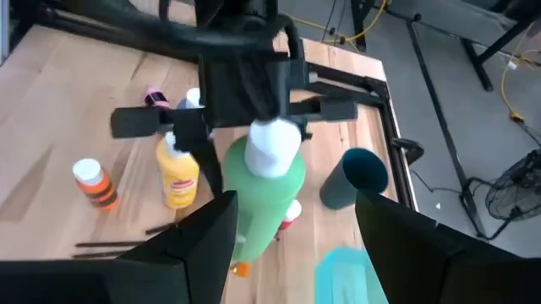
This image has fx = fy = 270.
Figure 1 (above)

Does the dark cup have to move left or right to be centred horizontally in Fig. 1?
left

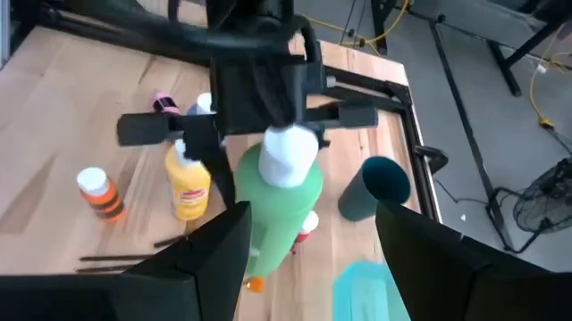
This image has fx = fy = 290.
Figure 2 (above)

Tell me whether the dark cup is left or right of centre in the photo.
right

